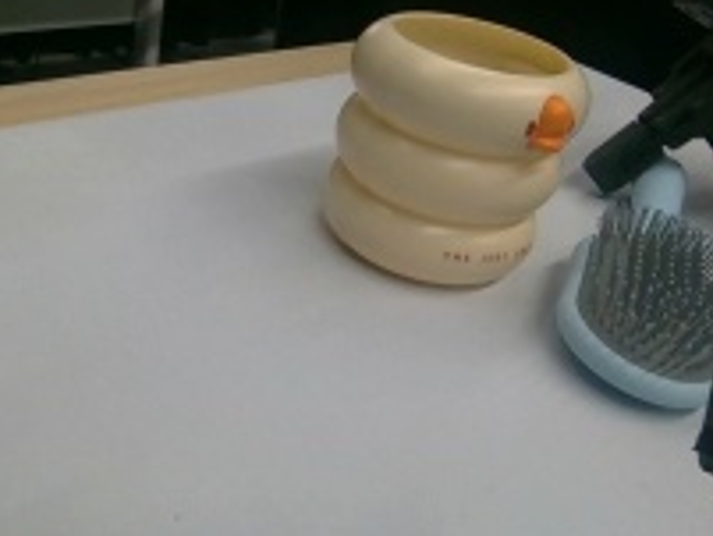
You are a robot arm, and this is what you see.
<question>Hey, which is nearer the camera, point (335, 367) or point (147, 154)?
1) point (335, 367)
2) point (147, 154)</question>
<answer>1) point (335, 367)</answer>
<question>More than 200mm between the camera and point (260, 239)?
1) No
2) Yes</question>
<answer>2) Yes</answer>
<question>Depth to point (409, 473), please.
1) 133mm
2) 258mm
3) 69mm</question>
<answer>2) 258mm</answer>
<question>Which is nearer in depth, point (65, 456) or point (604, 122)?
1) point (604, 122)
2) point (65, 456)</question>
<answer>2) point (65, 456)</answer>
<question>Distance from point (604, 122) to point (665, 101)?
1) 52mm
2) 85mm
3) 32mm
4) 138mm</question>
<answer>4) 138mm</answer>
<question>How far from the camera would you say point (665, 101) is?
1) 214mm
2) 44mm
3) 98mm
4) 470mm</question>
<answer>4) 470mm</answer>
